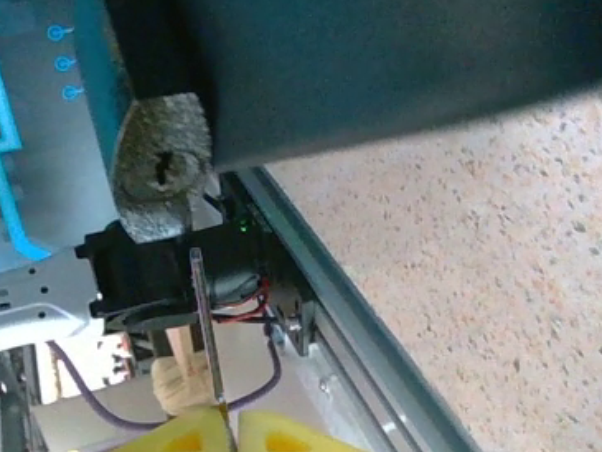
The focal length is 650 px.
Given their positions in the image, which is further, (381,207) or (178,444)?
(381,207)

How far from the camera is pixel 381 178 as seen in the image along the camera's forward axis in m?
0.324

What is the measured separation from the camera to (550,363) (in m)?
0.240

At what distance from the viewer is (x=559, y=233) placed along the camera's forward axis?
21.7 centimetres

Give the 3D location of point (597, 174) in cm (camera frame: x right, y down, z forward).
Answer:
(8.5, -1.5, 19.6)

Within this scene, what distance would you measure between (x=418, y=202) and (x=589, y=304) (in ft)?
0.322

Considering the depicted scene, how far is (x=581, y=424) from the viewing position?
0.763ft

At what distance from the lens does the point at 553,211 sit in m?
0.218

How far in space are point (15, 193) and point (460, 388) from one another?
650 mm

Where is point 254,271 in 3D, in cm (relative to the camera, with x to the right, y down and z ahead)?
(-3.9, 3.7, 53.4)

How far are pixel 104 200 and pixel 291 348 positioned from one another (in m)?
0.398

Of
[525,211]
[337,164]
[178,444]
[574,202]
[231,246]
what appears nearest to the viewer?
[178,444]

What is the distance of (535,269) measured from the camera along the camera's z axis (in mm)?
233

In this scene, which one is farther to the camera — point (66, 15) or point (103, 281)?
point (66, 15)

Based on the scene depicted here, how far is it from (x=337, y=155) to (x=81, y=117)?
1.615 ft

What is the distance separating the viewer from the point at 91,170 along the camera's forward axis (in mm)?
804

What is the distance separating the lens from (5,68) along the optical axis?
2.267ft

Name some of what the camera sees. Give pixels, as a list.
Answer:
- key (206,334)
